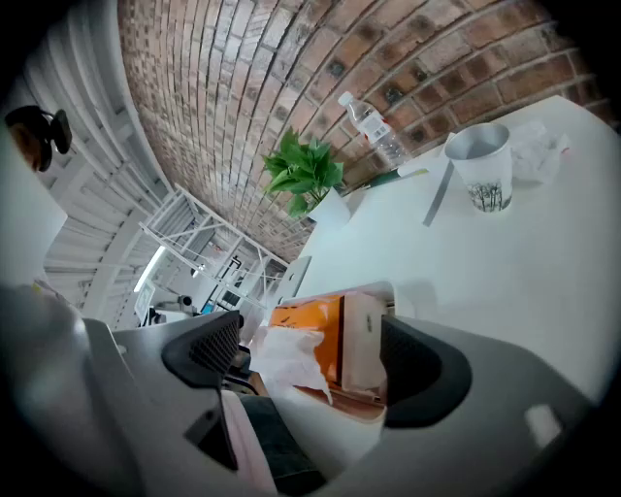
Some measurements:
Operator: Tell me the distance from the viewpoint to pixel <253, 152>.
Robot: 48.9 cm
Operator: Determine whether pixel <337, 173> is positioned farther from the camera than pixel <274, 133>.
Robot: No
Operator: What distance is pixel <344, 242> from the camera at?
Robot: 32.1 cm
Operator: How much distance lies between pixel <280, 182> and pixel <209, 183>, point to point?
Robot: 93.4 cm
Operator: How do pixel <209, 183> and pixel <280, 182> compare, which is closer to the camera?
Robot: Pixel <280, 182>
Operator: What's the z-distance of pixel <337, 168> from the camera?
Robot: 28.3 cm
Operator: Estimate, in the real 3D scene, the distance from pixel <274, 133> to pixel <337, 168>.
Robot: 27.8 cm
